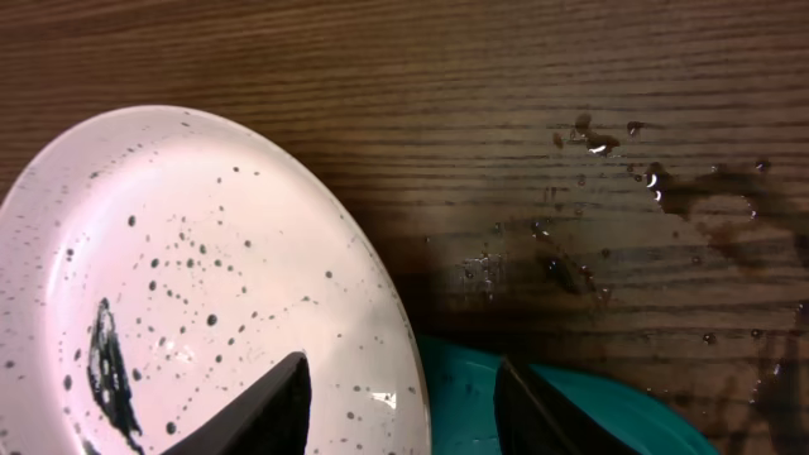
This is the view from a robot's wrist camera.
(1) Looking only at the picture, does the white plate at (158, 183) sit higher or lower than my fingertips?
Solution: higher
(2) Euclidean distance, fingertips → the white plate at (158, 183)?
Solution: approximately 0.124 meters
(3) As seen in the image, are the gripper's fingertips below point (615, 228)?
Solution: yes
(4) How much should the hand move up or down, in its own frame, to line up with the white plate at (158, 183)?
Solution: up by 0.020 meters
